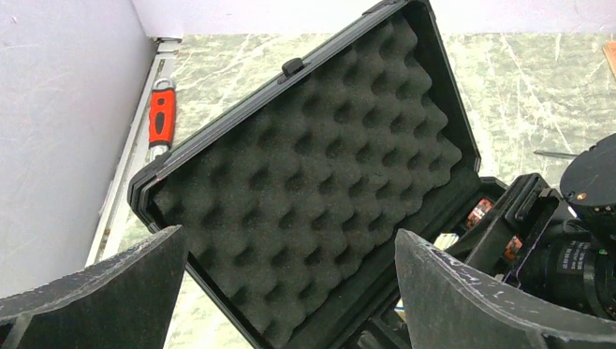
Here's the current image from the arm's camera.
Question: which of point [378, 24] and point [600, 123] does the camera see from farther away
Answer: point [600, 123]

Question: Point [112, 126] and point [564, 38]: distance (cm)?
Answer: about 71.7 cm

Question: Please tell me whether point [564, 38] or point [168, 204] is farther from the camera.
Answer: point [564, 38]

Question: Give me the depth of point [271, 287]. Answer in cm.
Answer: about 36.3 cm

